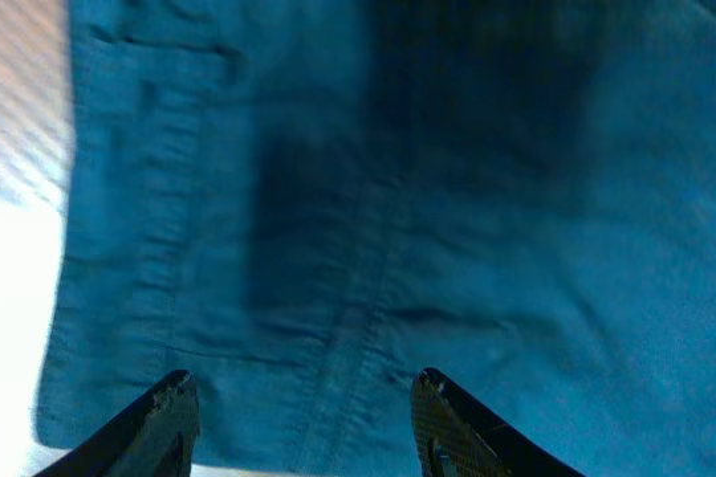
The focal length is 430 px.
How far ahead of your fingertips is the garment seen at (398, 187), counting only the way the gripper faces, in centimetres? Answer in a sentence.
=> In the gripper's forward direction, the gap from the tips to the garment seen at (398, 187) measures 10.1 centimetres.
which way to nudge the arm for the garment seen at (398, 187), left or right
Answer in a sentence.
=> To reach the garment seen at (398, 187), the hand has to go right.
